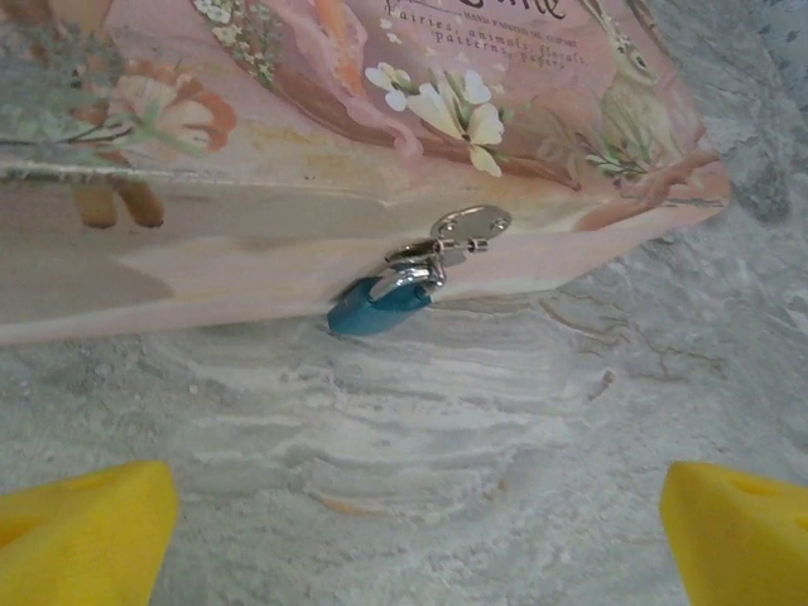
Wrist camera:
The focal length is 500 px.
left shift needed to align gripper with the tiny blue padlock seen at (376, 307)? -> yes
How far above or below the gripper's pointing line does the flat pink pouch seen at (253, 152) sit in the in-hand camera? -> 5.8 cm up
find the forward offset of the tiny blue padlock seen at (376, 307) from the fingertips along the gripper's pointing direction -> 6.1 cm
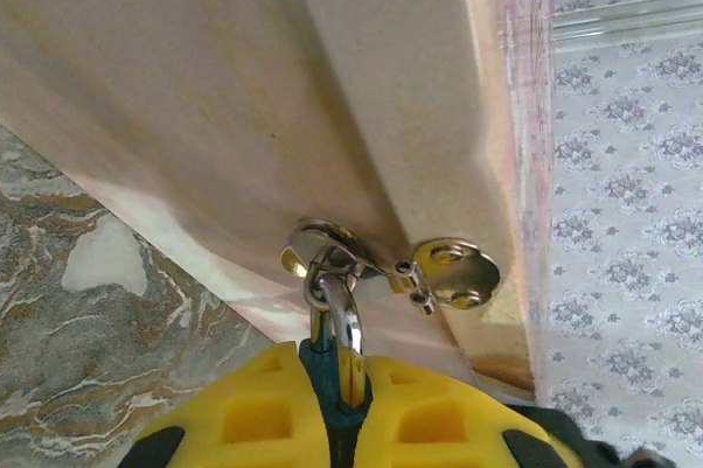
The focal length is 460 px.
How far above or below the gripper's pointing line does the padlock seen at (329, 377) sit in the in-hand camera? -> 0.7 cm up
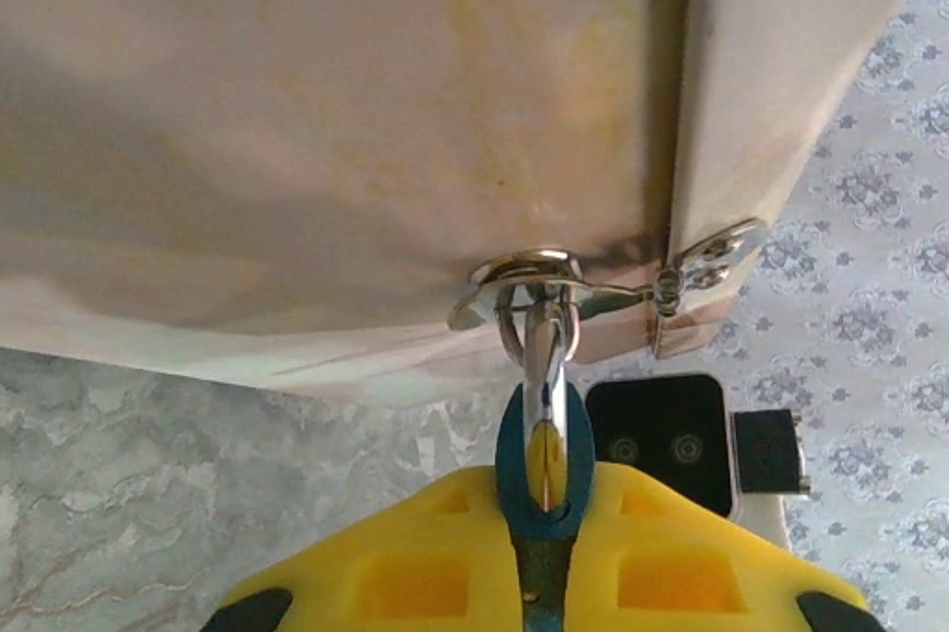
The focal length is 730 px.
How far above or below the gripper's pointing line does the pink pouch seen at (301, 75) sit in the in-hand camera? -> 5.8 cm up
